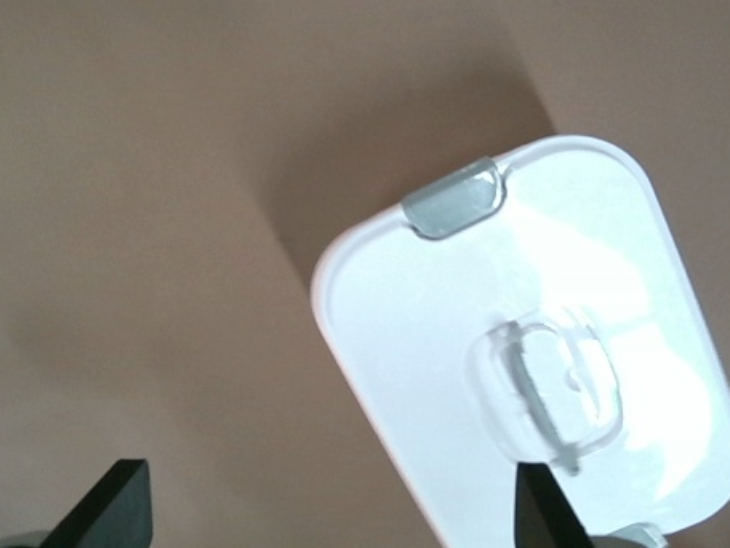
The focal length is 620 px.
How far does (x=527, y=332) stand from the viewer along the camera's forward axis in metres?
0.432

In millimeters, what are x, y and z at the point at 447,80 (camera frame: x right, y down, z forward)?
(71, -166, 528)

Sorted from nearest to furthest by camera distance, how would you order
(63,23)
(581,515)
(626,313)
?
1. (626,313)
2. (581,515)
3. (63,23)

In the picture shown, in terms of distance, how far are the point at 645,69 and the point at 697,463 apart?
1.054 ft

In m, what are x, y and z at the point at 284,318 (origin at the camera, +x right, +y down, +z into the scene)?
(-0.078, 0.042, 0.606)

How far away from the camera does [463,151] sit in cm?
54.7

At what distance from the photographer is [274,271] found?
59.1cm

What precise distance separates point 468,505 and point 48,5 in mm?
537

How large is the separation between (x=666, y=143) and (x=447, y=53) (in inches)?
8.20

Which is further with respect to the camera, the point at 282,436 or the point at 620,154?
the point at 282,436

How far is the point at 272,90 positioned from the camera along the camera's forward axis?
537 mm

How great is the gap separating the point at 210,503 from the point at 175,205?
330 mm

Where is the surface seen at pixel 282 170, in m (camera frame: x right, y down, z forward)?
(-0.074, -0.093, 0.559)

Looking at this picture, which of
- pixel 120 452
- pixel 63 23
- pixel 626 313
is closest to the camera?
pixel 626 313

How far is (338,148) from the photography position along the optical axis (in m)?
0.551

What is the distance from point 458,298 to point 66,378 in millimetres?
435

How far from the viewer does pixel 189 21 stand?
20.52 inches

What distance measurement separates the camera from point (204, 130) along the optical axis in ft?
1.806

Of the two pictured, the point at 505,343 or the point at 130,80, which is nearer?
the point at 505,343

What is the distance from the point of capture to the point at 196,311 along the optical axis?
1.992 ft

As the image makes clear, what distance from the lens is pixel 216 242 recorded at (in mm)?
584

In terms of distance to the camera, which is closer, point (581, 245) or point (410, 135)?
point (581, 245)

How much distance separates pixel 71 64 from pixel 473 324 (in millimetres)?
410
